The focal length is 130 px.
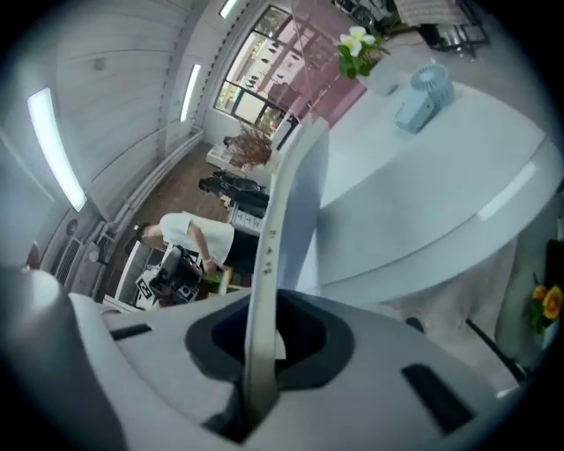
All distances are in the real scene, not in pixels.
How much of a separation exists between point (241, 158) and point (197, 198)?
2.887 meters

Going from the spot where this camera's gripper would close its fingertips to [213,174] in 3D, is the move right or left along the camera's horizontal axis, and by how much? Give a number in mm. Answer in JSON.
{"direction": "left", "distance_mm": 1117}

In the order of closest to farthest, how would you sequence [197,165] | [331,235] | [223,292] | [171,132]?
[331,235] → [223,292] → [171,132] → [197,165]

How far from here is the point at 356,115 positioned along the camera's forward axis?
0.239 meters

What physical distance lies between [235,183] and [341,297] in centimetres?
253.9

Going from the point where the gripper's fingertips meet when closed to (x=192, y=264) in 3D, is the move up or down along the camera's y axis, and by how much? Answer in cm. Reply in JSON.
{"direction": "down", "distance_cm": 5.3}

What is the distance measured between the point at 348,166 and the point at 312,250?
179 millimetres

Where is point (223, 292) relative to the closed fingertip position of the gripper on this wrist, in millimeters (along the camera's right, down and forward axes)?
(-677, 839, 1481)

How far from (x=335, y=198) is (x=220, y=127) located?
16.526ft

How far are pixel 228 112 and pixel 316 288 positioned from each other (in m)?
5.135

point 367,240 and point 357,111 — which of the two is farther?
point 357,111

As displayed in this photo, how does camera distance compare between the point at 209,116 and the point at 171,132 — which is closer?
the point at 171,132

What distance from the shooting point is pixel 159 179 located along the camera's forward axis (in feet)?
7.479

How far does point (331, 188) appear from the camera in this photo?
0.253m

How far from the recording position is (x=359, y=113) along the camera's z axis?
0.232m

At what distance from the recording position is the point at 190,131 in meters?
3.381

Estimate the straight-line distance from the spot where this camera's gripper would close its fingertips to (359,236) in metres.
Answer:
0.145

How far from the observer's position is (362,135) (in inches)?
8.33

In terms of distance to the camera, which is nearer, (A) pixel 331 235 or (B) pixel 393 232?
(B) pixel 393 232

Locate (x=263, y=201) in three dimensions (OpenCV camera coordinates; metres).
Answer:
(-0.229, -0.471, 2.657)

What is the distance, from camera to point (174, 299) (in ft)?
0.912

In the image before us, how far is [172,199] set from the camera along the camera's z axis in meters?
2.437

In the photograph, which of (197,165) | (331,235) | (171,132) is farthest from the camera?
(197,165)

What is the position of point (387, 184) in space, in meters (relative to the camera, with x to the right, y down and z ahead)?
(0.157, -0.056, 0.150)

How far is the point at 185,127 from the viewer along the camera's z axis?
9.552 feet

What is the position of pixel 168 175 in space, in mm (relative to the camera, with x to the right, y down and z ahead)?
(-2579, -1186, 2620)

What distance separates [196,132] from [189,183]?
213.9 cm
